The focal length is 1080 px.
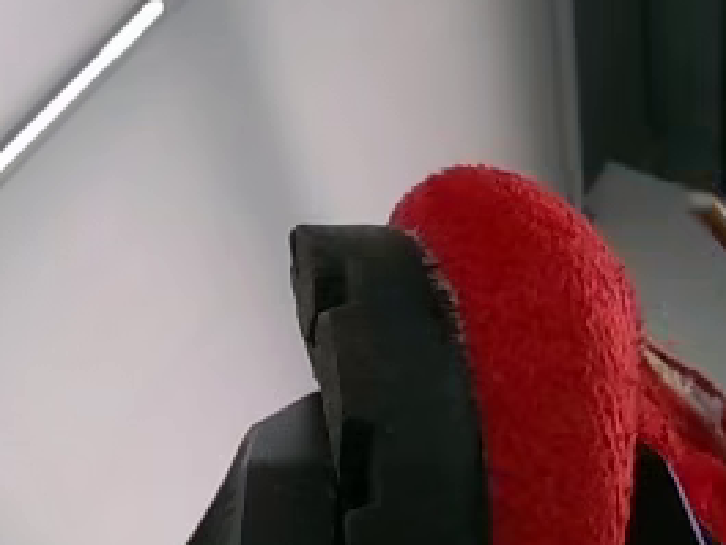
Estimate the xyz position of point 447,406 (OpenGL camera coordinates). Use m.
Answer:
(0.005, -0.009, -0.069)

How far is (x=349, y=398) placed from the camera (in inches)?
2.79

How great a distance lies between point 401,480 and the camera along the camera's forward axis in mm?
66

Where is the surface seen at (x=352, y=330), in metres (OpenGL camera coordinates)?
(-0.001, -0.004, -0.076)

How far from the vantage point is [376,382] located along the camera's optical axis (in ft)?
0.23

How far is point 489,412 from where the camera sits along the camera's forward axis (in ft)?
0.23

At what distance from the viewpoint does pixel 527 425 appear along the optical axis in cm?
6.8

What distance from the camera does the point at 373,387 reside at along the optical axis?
7.1 centimetres

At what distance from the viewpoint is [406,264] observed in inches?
3.29

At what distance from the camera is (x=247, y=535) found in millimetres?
68

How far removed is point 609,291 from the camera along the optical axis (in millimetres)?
76
